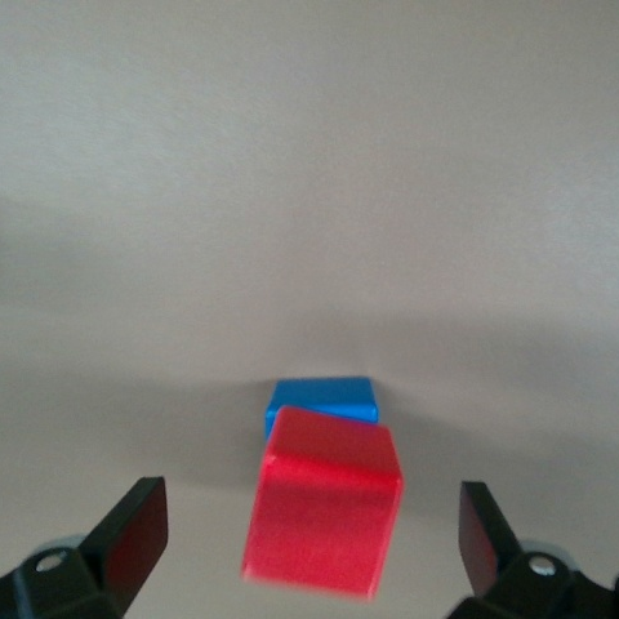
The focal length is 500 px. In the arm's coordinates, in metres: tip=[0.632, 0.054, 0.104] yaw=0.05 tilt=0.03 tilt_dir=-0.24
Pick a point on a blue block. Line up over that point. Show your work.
Blue block: at (324, 401)
Going straight down, the gripper lands at: (319, 484)
Gap right in the picture ≈ 0.001 m
Gap up in the picture ≈ 0.011 m
Picture right, in the arm's axes = (cos(yaw), sin(yaw)) = (cos(0.05), sin(0.05)) = (0.999, 0.050)
Picture up, in the arm's axes = (-sin(yaw), cos(yaw)) = (-0.050, 0.999)
Move = gap right * picture right + gap up * picture up = 0.001 * (0.999, 0.050) + 0.011 * (-0.050, 0.999) = (0.000, 0.011) m
Goal = tip + move = (0.632, 0.054) + (0.000, 0.011) = (0.632, 0.065) m
Distance to move = sqrt(0.000^2 + 0.011^2) = 0.011 m
Lined up to begin with (within 0.02 m)? 0.011 < 0.02, so yes
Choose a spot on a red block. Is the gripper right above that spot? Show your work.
Red block: at (324, 517)
Going straight down, the gripper lands at: (319, 484)
Gap right in the picture ≈ 0.001 m
Gap up in the picture ≈ -0.012 m
Picture right, in the arm's axes = (cos(yaw), sin(yaw)) = (cos(0.05), sin(0.05)) = (0.999, 0.050)
Picture up, in the arm's axes = (-sin(yaw), cos(yaw)) = (-0.050, 0.999)
Move = gap right * picture right + gap up * picture up = 0.001 * (0.999, 0.050) + (-0.012) * (-0.050, 0.999) = (0.002, -0.012) m
Goal = tip + move = (0.632, 0.054) + (0.002, -0.012) = (0.634, 0.042) m
Distance to move = sqrt(0.002^2 + (-0.012)^2) = 0.012 m
Lined up (within 0.02 m)? 0.012 < 0.02, so yes
